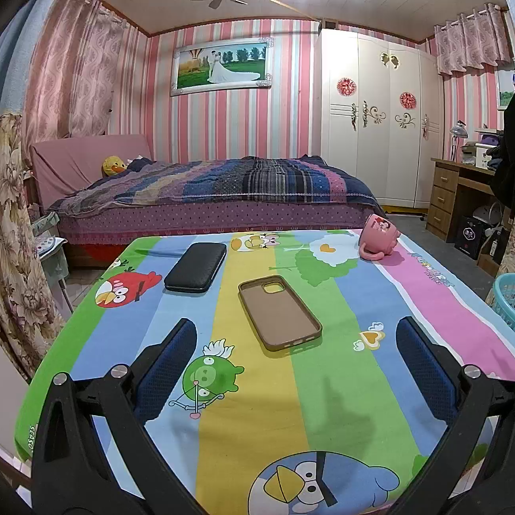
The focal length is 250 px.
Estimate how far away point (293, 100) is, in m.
2.673
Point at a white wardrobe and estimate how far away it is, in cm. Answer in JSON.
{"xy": [381, 134], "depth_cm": 236.6}
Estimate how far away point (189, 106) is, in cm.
255.5
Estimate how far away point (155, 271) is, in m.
0.416
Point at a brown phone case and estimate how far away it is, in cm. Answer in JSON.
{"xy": [282, 321], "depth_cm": 31.3}
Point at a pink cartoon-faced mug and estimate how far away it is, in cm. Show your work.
Location: (379, 235)
Opposite edges: (361, 232), (394, 248)
Apparent size = √((394 - 361)² + (248 - 232)²) = 37 px
Actual size ≈ 7.6 cm
Distance from the camera = focal length × actual size / apparent size = 250 × 7.6 / 37 = 51.4 cm
